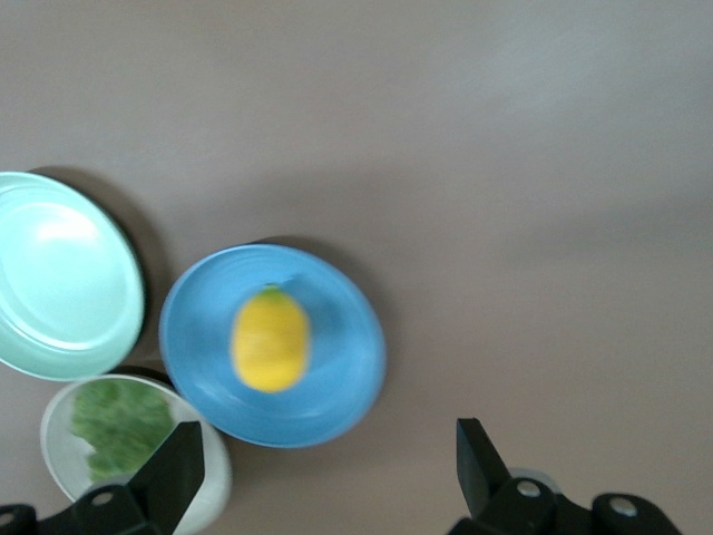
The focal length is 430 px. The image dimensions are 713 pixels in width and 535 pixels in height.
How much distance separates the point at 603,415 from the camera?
0.39 metres

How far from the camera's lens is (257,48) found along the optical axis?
1.088ft

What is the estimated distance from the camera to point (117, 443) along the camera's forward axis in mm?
452

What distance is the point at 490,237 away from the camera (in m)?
0.35

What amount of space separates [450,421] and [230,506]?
10.68 inches

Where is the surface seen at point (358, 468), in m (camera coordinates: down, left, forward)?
(0.205, 0.001, 0.441)

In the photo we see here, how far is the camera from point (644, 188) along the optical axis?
1.071ft

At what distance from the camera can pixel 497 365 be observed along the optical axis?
0.39 m

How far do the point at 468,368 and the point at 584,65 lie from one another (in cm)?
25.9

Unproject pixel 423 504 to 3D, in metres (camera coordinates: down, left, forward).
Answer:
(0.244, -0.067, 0.444)

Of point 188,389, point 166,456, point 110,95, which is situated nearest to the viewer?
point 166,456

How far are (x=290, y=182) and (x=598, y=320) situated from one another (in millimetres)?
285

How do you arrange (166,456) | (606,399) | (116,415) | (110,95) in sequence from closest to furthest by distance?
(166,456)
(110,95)
(606,399)
(116,415)

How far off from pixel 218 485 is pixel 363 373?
205 mm

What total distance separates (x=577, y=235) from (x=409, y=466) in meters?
0.27

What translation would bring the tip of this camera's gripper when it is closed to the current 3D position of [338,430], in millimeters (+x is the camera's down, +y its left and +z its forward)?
(91, 9, 239)

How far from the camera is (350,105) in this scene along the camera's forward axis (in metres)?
0.34

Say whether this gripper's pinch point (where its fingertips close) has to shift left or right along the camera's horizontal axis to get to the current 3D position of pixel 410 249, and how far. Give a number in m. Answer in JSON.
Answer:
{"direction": "right", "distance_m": 0.054}

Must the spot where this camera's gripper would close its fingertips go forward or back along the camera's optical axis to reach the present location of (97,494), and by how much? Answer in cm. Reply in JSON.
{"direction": "back", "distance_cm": 6.1}

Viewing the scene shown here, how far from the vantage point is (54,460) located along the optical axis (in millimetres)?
461

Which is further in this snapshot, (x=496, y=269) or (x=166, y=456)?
(x=496, y=269)

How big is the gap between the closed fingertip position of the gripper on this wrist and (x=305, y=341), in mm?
209

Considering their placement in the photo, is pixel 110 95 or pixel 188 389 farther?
pixel 188 389

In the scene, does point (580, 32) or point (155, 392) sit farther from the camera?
point (155, 392)

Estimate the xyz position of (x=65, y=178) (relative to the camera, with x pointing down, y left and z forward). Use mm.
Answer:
(-82, 266, 386)

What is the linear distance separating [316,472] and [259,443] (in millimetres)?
75

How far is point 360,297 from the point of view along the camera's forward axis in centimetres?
37.8
